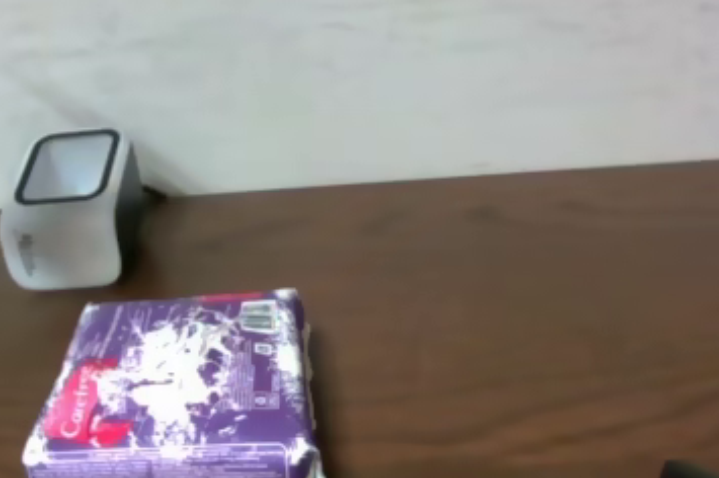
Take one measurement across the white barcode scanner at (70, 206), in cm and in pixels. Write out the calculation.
Real size ≈ 12.5 cm
Edge pixels: (70, 132), (70, 286)
Size in pixels = 286 − 132 = 154 px
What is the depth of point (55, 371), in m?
0.413
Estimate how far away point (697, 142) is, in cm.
56.6
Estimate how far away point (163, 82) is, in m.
0.562
